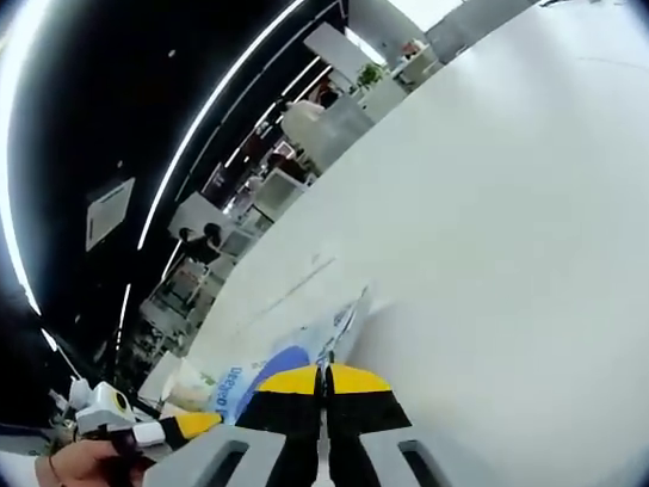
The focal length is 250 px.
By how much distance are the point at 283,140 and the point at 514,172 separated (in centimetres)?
336.0

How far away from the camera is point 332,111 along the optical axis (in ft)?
4.381

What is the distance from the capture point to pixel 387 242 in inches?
9.84

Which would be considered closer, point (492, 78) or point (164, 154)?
point (492, 78)

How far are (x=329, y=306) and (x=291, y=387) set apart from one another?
6.71 inches

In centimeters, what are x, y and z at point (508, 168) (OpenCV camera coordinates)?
(15.4, -6.3, 16.3)

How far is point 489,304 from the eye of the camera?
0.116m

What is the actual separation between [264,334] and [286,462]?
305mm

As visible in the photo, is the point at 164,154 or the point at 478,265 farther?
the point at 164,154

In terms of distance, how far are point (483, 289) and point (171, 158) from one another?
15.012ft

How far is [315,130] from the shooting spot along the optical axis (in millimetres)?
1411

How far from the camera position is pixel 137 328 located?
4.151 m

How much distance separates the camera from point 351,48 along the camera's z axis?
4276 millimetres

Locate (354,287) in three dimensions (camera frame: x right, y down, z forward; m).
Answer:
(0.030, 0.042, 0.242)

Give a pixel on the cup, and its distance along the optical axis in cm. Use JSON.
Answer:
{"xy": [189, 384], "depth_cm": 22.1}

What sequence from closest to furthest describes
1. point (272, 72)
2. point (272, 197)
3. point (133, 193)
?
point (272, 197) < point (133, 193) < point (272, 72)

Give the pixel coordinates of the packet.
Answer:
(304,341)

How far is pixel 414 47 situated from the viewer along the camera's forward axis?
234.9cm

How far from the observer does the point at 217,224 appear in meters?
2.899
